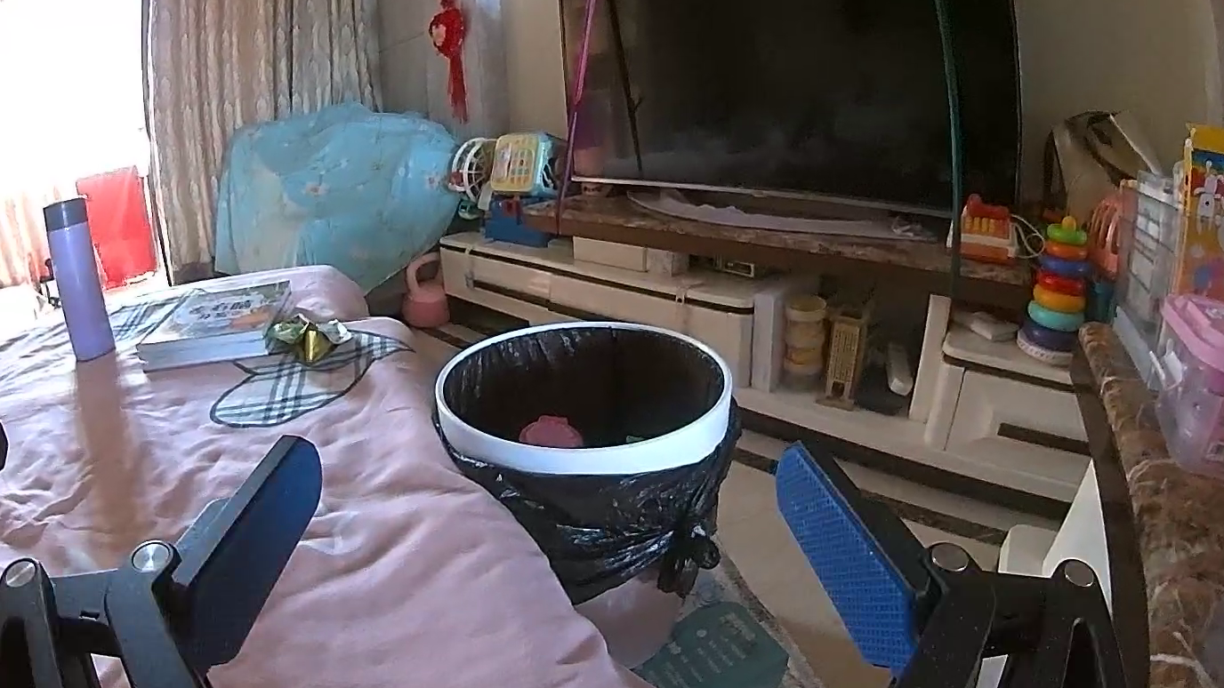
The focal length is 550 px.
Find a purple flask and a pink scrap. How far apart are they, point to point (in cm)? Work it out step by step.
Purple flask: at (78, 282), depth ≈ 46.3 cm
Pink scrap: at (552, 431), depth ≈ 36.3 cm
Difference across the image ≈ 54.7 cm
Depth difference = 46.3 - 36.3 = 10.0 cm
Straight-line distance = √(difference across the image² + depth difference²) = √(54.7² + 10.0²) = 55.6 cm
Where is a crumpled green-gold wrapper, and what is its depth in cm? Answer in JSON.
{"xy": [307, 335], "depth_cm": 44.0}
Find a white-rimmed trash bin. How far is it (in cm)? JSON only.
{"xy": [586, 383], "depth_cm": 44.2}
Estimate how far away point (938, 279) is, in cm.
75.8
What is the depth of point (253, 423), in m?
0.358
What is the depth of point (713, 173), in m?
1.238
